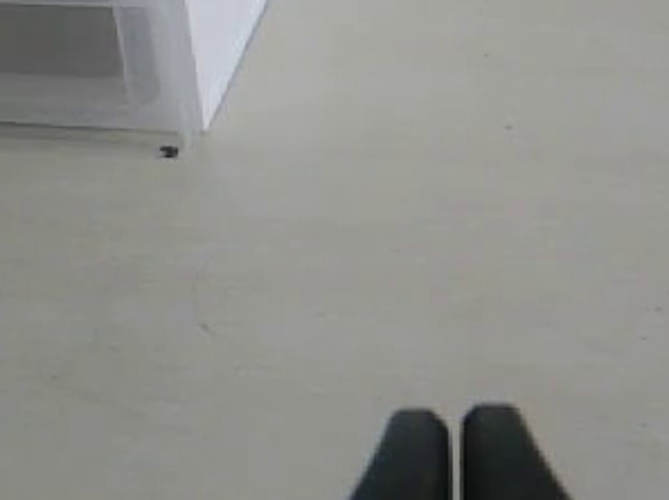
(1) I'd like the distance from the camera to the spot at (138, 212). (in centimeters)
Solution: The depth is 45.9 centimeters.
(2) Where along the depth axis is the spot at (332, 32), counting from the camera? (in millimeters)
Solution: The camera is 576 millimeters from the spot at (332, 32).
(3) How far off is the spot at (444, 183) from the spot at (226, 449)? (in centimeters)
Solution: Around 16.0 centimeters.
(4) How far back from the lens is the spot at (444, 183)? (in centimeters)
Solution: 46.3 centimeters, roughly.
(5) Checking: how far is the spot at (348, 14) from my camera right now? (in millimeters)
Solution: I'd say 591 millimeters.
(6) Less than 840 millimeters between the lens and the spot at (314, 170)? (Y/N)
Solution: Y
